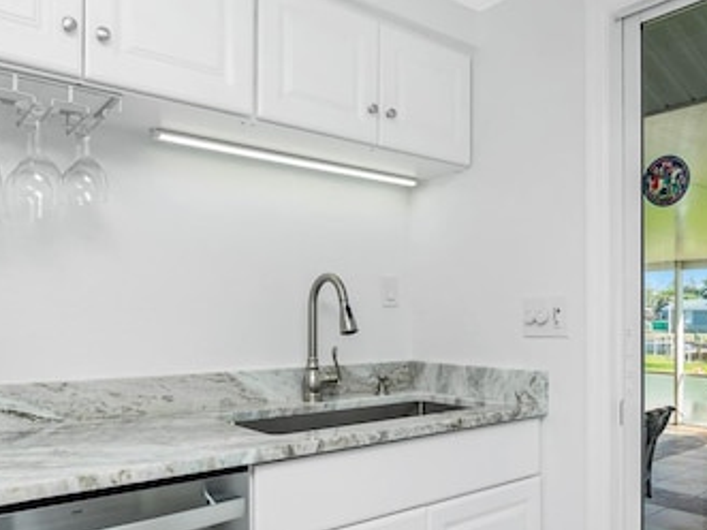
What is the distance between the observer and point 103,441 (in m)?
1.52

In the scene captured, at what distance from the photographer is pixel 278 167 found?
7.48 feet

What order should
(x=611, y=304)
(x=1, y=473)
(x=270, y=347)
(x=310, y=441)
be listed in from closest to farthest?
1. (x=1, y=473)
2. (x=310, y=441)
3. (x=611, y=304)
4. (x=270, y=347)

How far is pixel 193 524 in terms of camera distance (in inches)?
50.5

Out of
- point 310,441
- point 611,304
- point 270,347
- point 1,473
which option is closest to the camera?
point 1,473

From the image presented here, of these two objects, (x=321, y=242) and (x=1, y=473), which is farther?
(x=321, y=242)

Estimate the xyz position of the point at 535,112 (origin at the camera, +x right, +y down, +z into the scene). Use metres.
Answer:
(0.61, -0.50, 2.03)

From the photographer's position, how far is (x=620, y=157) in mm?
1797

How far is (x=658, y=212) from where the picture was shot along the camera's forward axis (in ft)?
5.75

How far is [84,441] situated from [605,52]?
1.75 metres

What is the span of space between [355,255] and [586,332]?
0.96 meters

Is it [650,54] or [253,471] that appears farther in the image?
[650,54]

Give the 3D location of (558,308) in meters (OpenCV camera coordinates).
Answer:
(0.66, 0.14, 1.88)

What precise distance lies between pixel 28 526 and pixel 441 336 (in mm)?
1510

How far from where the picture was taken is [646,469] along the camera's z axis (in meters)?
1.71

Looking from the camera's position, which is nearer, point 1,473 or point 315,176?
point 1,473

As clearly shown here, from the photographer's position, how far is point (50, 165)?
5.41ft

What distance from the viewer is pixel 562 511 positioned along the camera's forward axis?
1821 millimetres

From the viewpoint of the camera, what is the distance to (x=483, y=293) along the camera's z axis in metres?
2.18

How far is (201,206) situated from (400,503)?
1125 millimetres

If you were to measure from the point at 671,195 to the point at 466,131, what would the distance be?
0.78m

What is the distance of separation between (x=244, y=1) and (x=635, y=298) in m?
1.38

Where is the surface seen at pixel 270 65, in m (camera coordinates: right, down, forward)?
(-0.21, -0.54, 1.83)
